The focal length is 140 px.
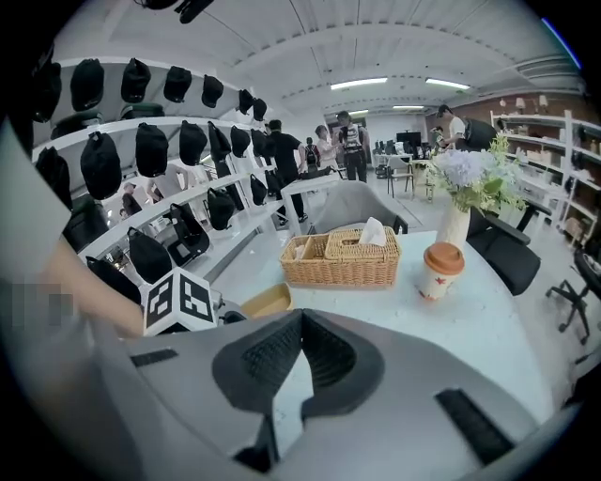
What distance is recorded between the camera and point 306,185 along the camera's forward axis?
140.7 cm

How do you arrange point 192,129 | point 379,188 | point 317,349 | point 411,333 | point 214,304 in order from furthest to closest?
point 379,188 > point 192,129 > point 411,333 > point 214,304 > point 317,349

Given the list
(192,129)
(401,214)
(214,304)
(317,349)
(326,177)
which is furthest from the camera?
(401,214)

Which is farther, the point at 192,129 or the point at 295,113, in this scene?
the point at 295,113

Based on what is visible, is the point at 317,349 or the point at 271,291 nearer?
the point at 317,349

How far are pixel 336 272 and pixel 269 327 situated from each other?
29.8 cm

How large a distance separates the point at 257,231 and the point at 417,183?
3.211 meters

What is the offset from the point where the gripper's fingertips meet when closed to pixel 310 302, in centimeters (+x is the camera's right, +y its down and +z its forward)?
(2.4, 10.7, 24.5)

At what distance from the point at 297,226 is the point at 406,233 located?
1.213 m

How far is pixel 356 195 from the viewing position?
2.772 ft

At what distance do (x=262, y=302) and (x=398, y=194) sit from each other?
131.70 inches

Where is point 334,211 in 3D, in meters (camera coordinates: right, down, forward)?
(0.194, -0.180, 0.870)

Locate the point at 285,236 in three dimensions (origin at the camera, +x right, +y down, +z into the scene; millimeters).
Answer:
(-249, -55, 1863)

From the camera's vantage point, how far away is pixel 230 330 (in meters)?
0.064

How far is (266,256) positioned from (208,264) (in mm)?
840

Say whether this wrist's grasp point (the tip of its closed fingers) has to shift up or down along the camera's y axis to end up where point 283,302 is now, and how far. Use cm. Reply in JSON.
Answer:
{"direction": "down", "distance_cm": 10.9}

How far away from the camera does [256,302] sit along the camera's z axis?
333 millimetres

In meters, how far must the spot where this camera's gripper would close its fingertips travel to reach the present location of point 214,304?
0.145

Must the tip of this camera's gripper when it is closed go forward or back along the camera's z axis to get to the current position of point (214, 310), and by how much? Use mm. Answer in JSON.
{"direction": "forward", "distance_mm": 72}

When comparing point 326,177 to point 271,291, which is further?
point 326,177

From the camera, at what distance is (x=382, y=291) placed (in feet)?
1.038

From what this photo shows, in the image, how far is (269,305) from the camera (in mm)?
348

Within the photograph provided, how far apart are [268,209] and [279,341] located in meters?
1.465

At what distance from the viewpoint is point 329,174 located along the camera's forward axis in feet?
5.434

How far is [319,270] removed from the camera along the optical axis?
361 mm

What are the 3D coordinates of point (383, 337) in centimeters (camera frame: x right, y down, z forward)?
(4.0, 4.9, 5.8)

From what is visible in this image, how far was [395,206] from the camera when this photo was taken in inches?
88.88
